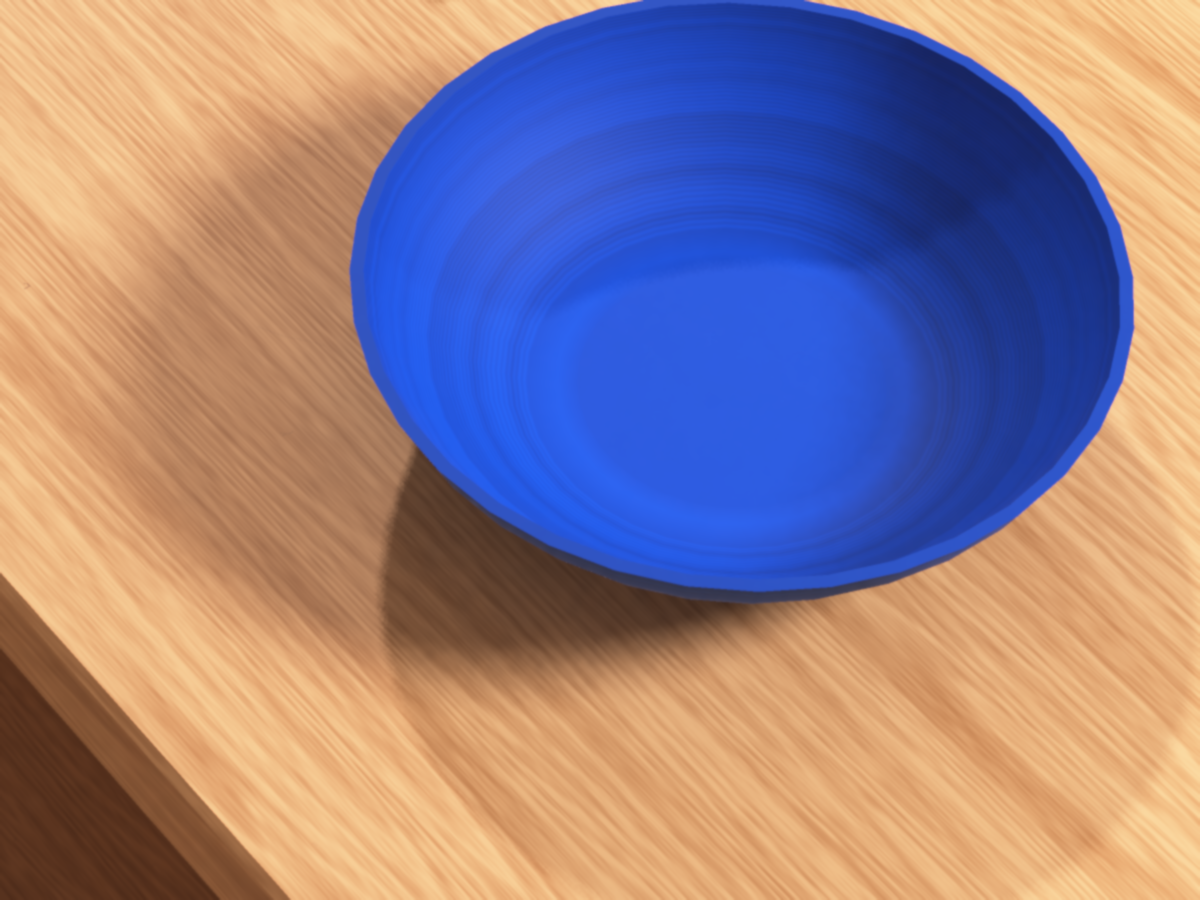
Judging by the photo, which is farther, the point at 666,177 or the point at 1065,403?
the point at 666,177

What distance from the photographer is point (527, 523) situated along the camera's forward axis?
76.3 cm

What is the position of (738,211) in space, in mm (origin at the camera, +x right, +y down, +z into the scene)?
(31, -54, 863)

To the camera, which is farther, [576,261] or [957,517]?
[576,261]

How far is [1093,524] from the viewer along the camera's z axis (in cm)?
82.0

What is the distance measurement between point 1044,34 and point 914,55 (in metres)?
0.07

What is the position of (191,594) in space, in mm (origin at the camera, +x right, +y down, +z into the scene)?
(-86, 30, 801)

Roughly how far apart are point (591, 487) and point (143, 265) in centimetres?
12.0

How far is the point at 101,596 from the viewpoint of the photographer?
2.623 feet

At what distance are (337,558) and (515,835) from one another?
0.258 ft

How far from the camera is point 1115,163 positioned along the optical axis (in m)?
0.89

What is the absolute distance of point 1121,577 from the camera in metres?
0.81

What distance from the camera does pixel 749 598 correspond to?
76.1cm

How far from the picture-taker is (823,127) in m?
0.86

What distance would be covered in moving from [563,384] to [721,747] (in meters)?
0.10

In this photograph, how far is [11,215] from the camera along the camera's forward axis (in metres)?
0.86
